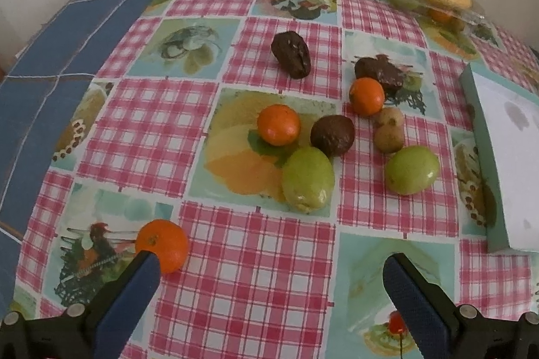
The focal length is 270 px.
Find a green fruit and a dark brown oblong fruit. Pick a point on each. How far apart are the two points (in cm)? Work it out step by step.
Green fruit: pixel (307, 171), depth: about 18.3 cm
Dark brown oblong fruit: pixel (334, 132), depth: about 20.1 cm
Offset across the image: about 3.9 cm
Depth offset = 20.1 - 18.3 = 1.8 cm
Total distance = sqrt(offset across the image^2 + depth offset^2) = sqrt(3.9^2 + 1.8^2) = 4.3 cm
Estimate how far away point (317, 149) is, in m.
0.194
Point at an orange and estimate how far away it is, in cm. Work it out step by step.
Position in the image: (278, 122)
Edge pixels: (257, 125), (300, 125)
Size in pixels = 300 - 257 = 43 px
Actual size: about 3.4 cm
Distance = focal length * actual size / size in pixels = 270 * 3.4 / 43 = 21.3 cm
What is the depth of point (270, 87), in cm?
25.2
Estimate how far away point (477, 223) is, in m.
0.198
